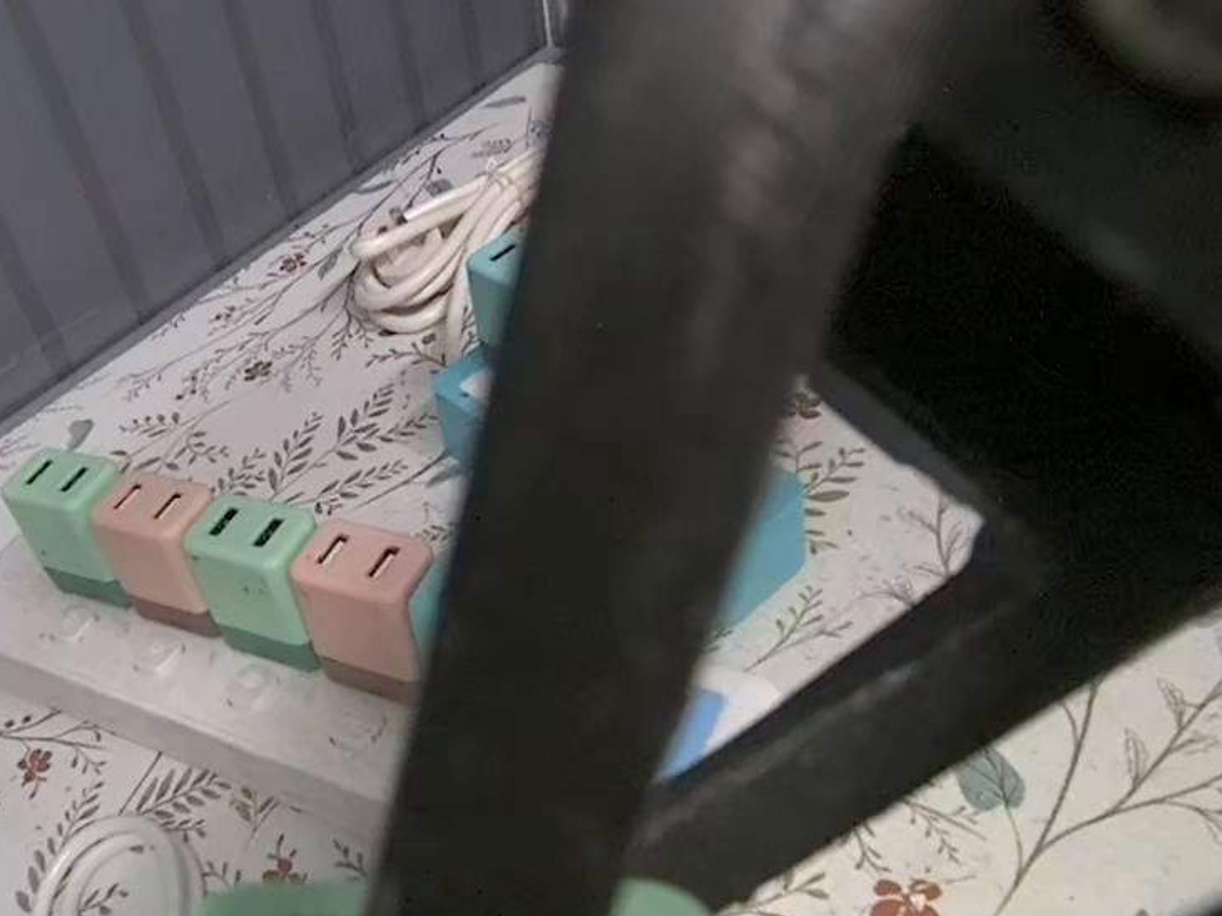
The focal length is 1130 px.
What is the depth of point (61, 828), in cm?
38.4
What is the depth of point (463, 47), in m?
0.74
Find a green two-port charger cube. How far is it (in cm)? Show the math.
Pixel: (253, 535)
Opposite edges: (249, 496), (251, 652)
Apparent size = √((251 − 249)² + (652 − 496)²) = 156 px
Real size ≈ 4.8 cm
Depth = focal length × real size ÷ apparent size = 1130 × 4.8 ÷ 156 = 34.8 cm
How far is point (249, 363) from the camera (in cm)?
55.5
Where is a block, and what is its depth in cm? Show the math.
Pixel: (365, 570)
Opposite edges: (347, 684), (368, 526)
Apparent size = √((368 − 347)² + (684 − 526)²) = 159 px
Real size ≈ 4.7 cm
Depth = focal length × real size ÷ apparent size = 1130 × 4.7 ÷ 159 = 33.4 cm
